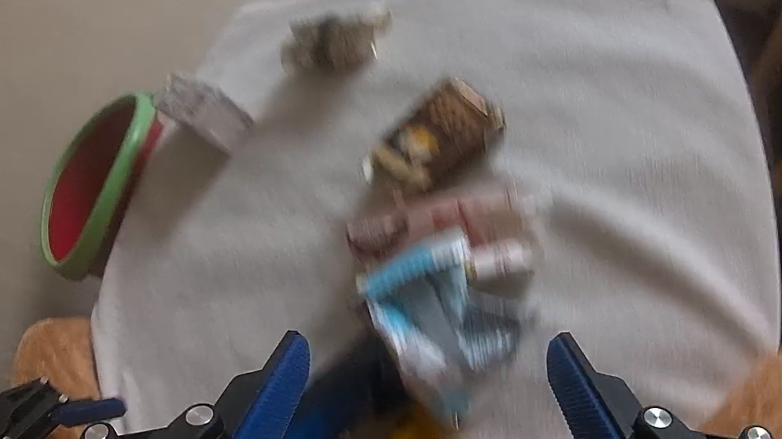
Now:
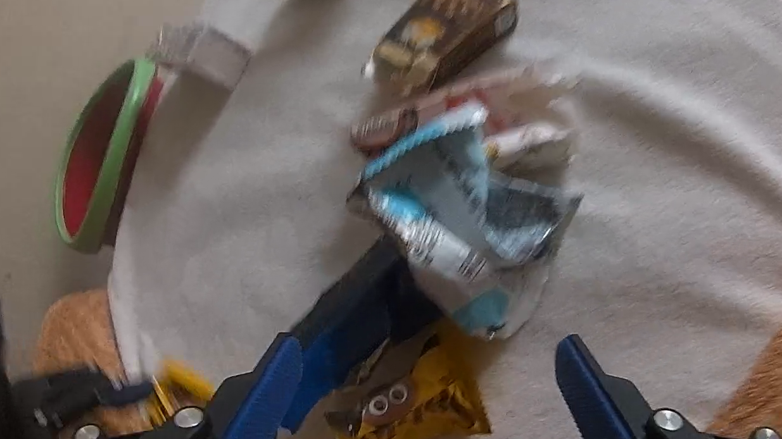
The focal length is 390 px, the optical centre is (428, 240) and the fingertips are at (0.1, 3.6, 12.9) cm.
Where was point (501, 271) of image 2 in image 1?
[470, 379]
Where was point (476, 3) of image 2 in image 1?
[470, 119]
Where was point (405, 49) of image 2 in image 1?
[403, 160]
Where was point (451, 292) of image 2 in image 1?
[425, 387]
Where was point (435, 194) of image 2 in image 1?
[423, 309]
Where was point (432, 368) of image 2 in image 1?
out of view
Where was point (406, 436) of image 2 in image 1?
out of view
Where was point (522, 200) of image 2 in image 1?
[491, 317]
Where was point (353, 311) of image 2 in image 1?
[340, 381]
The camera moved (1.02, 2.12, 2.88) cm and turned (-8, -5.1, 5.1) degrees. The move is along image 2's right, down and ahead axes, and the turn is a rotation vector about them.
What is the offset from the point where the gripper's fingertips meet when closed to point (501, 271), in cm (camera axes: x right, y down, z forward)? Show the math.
Match in image 1: (470, 379)
Lens distortion: too large to triangulate
Depth by eye ≈ 12.3 cm
Right of the camera = (x − centre x) × depth / focal length = (501 − 428) × 12.3 / 390 = 2.3 cm
Down from the camera = (y − centre y) × depth / focal length = (271 − 240) × 12.3 / 390 = 1.0 cm
From the fingertips = (right, down, depth) − fingertips = (2.3, 1.0, 12.3) − (0.1, 3.6, 12.9) = (2.2, -2.6, -0.6) cm
Would closing now pinch that exact spot? no
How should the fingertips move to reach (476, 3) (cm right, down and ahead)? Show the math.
Match in image 1: (470, 119)
Lens distortion: too large to triangulate
Depth by eye ≈ 17.9 cm
Right of the camera ≈ 2.6 cm
Down from the camera ≈ -12.7 cm
From the fingertips = (right, down, depth) − fingertips = (2.6, -12.7, 17.9) − (0.1, 3.6, 12.9) = (2.5, -16.3, 5.0) cm
Would closing now pinch that exact spot? no
